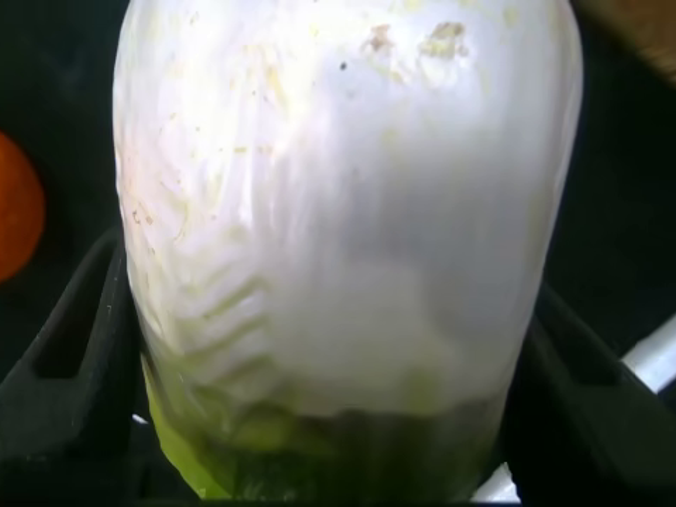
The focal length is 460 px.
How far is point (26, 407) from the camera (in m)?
0.073
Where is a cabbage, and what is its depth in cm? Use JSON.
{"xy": [345, 240], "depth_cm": 6.5}
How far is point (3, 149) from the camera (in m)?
0.172
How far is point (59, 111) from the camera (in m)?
0.192
